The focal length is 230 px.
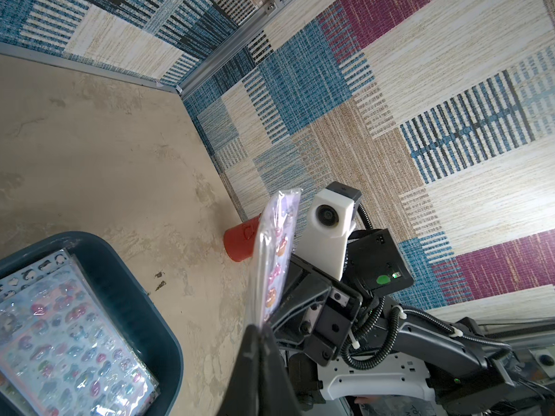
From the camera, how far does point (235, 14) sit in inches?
22.80

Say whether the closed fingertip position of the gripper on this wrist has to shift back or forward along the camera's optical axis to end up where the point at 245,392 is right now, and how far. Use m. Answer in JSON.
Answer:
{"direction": "back", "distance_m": 0.033}

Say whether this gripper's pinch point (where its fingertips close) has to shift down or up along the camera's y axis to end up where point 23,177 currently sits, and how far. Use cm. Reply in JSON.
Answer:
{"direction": "up", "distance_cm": 8.6}

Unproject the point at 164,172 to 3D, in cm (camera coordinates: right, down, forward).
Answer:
(-26.1, -7.7, 51.5)

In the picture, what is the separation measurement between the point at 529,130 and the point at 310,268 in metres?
0.65

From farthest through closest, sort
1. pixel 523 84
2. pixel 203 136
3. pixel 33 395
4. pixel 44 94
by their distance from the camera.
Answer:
1. pixel 203 136
2. pixel 523 84
3. pixel 44 94
4. pixel 33 395

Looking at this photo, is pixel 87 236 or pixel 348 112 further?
pixel 348 112

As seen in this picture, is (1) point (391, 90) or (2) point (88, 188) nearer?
(2) point (88, 188)

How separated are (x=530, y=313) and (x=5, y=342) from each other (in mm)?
1014

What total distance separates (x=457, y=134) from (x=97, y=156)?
2.549 feet

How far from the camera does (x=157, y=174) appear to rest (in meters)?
0.49

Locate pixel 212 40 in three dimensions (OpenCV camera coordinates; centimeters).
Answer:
(-18.2, -43.5, 62.0)

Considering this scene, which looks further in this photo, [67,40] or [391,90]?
[391,90]

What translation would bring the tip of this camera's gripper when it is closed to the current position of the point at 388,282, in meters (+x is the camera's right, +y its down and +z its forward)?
(0.118, 0.022, 0.151)

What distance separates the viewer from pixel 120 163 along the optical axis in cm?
42.1

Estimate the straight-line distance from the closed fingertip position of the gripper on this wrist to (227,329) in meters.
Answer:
0.47

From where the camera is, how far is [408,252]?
0.69 meters

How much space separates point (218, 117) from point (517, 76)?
73.0cm

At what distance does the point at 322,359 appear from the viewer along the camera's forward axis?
21.6cm

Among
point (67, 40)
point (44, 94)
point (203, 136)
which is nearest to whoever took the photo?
point (44, 94)

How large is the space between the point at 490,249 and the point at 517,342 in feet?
0.77

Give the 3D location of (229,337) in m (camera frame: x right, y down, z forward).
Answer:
(-0.109, 0.265, 0.510)

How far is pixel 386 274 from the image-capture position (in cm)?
24.7

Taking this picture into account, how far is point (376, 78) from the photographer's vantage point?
0.60 m

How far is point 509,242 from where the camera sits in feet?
2.05

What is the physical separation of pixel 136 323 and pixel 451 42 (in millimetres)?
808

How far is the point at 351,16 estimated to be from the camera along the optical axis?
0.58 meters
